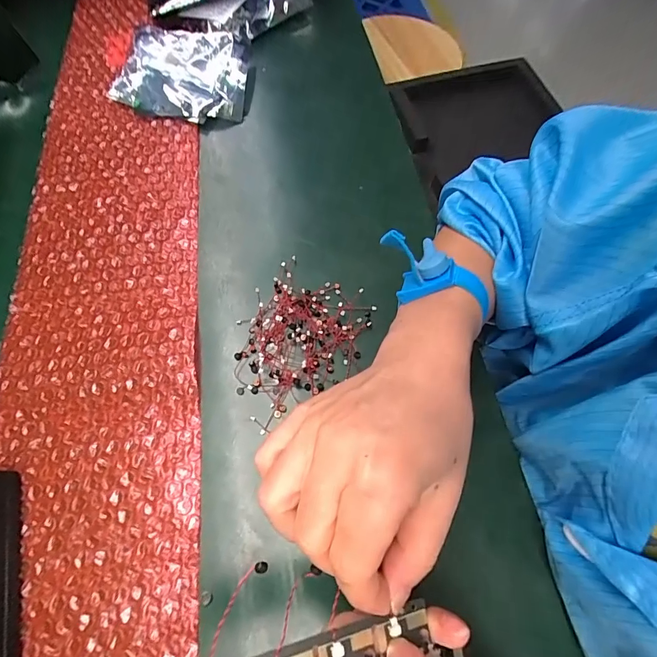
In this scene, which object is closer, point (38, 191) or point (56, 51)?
point (38, 191)

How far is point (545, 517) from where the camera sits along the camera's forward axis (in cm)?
21.5

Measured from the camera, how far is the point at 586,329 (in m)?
0.185

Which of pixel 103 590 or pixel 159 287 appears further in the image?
pixel 159 287

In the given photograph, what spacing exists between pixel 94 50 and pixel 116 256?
0.265m

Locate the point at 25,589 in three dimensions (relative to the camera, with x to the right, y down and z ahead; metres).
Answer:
(-0.174, 0.149, 0.217)

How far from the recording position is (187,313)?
0.282 m

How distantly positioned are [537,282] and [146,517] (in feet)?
0.860

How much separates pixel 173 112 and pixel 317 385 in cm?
29.3

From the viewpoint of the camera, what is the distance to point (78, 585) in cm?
21.8

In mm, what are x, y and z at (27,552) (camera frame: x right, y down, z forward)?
(-178, 132, 224)

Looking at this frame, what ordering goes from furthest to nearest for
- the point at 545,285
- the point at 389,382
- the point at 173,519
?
1. the point at 173,519
2. the point at 545,285
3. the point at 389,382

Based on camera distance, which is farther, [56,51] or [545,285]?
[56,51]

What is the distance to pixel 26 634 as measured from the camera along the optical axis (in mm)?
208

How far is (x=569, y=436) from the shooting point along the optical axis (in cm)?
19.3

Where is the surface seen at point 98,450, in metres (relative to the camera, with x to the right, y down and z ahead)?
(-0.148, 0.079, 0.246)

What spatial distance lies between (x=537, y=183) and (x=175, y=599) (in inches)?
11.95

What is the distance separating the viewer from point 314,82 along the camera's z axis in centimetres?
45.6

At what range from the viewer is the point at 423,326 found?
17.9 centimetres

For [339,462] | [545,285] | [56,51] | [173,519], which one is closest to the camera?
[339,462]

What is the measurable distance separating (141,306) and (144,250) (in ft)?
0.163

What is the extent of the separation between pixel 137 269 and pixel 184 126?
150 millimetres

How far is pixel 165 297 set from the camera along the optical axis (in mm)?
291
